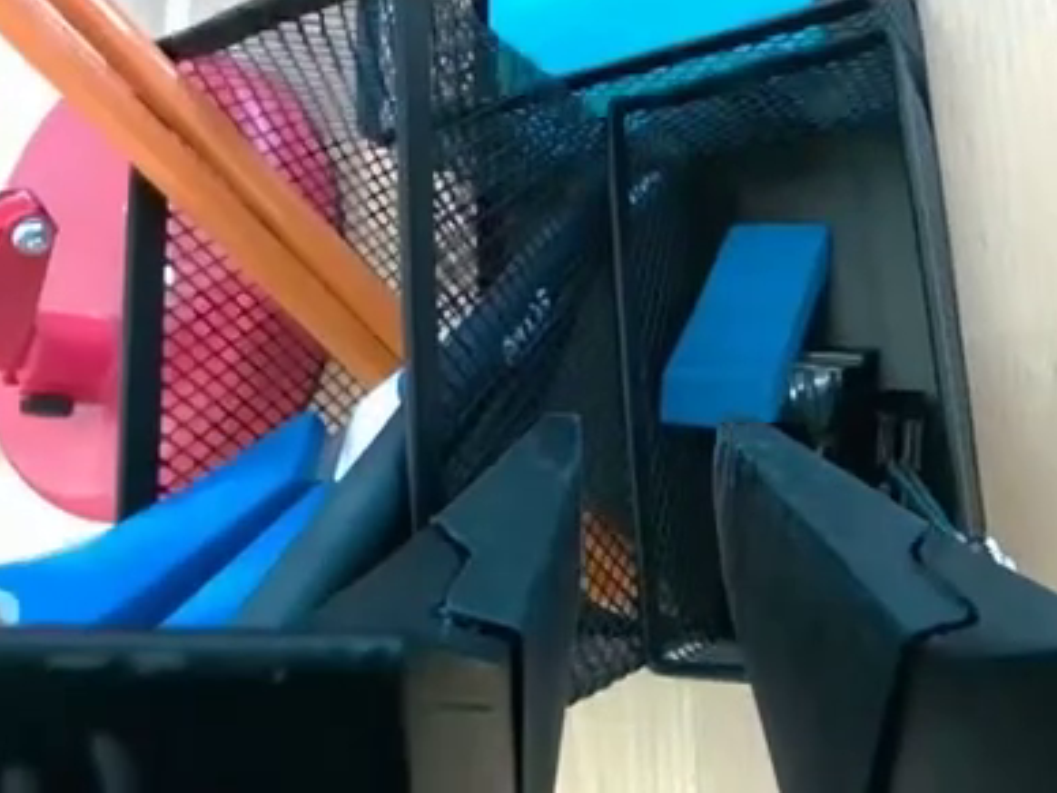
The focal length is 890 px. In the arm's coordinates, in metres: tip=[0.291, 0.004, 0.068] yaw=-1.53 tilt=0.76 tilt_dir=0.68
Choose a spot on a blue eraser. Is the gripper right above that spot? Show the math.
Blue eraser: at (742, 322)
Going straight down, the gripper lands at: (794, 486)
Gap right in the image ≈ -0.002 m
Gap up in the image ≈ 0.029 m
Image right, in the arm's axes = (cos(yaw), sin(yaw)) = (cos(-1.53), sin(-1.53)) = (0.041, -0.999)
Image up, in the arm's axes = (-sin(yaw), cos(yaw)) = (0.999, 0.041)
Move = gap right · image right + gap up · image up = -0.002 · (0.041, -0.999) + 0.029 · (0.999, 0.041) = (0.029, 0.003) m
Goal = tip + move = (0.291, 0.004) + (0.029, 0.003) = (0.320, 0.007) m
Distance to move = √(0.029² + 0.003²) = 0.029 m
Lined up (within 0.02 m)? 0.029 ≥ 0.02, so no
